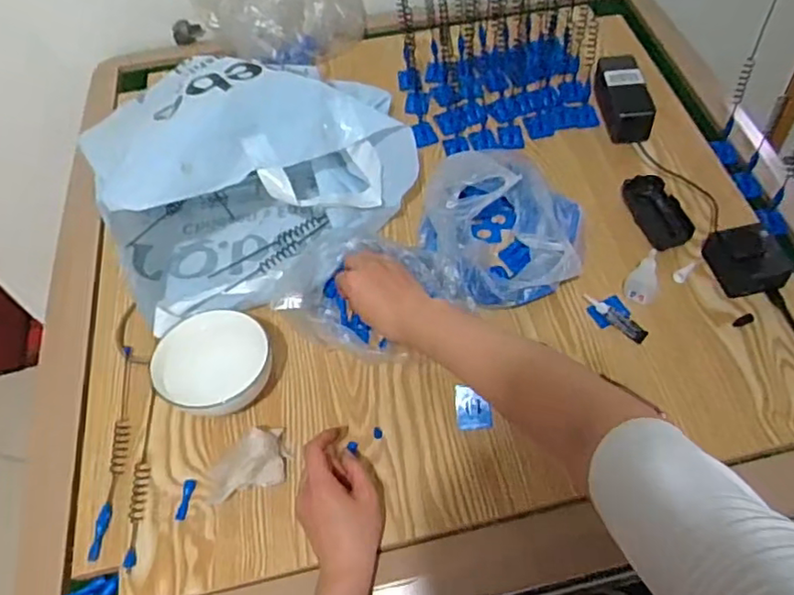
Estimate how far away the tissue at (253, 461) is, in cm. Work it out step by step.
Endpoints: (208, 472), (286, 472)
Actual span ≈ 7.4 cm
Span in pixels = 286 - 208 = 78 px
Focal length ≈ 620 px
Depth = focal length * actual span / span in pixels = 620 * 7.4 / 78 = 58.8 cm
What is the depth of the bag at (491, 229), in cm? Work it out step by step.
Endpoints: (419, 232), (581, 232)
Actual span ≈ 18.9 cm
Span in pixels = 581 - 419 = 162 px
Depth = focal length * actual span / span in pixels = 620 * 18.9 / 162 = 72.3 cm
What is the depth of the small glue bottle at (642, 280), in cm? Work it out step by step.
Endpoints: (658, 253), (623, 291)
Actual span ≈ 5.7 cm
Span in pixels = sqrt((658 - 623)^2 + (291 - 253)^2) = 52 px
Depth = focal length * actual span / span in pixels = 620 * 5.7 / 52 = 68.0 cm
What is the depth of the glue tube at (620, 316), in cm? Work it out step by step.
Endpoints: (584, 295), (644, 341)
Actual span ≈ 8.4 cm
Span in pixels = sqrt((644 - 584)^2 + (341 - 295)^2) = 76 px
Depth = focal length * actual span / span in pixels = 620 * 8.4 / 76 = 68.5 cm
